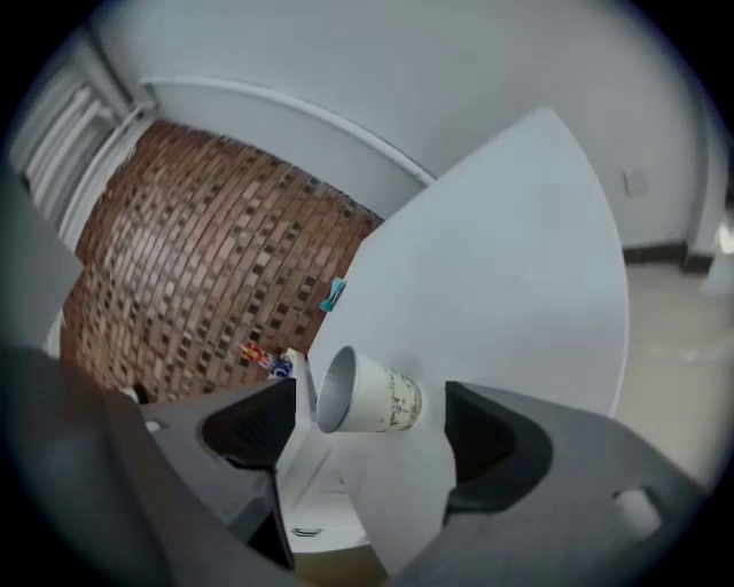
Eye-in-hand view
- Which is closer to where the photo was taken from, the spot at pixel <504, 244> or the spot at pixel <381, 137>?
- The spot at pixel <504, 244>.
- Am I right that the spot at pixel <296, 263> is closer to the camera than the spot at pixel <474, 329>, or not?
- No.
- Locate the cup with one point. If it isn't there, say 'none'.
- <390, 401>
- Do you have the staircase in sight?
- No.
